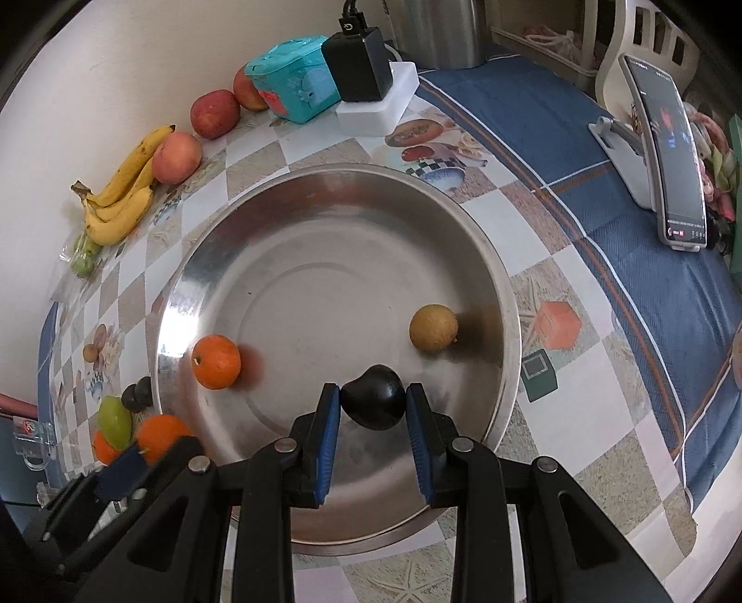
Operator: Which side of the small brown fruit at 434,325, right or left from the camera's view, is nearer to the orange at 214,356 for a hand to reach in?
Robot: left
Operator: To have a horizontal scan of the image reach the small brown fruit at 434,325 before the orange at 214,356, should it begin at the left or right edge?
Robot: right
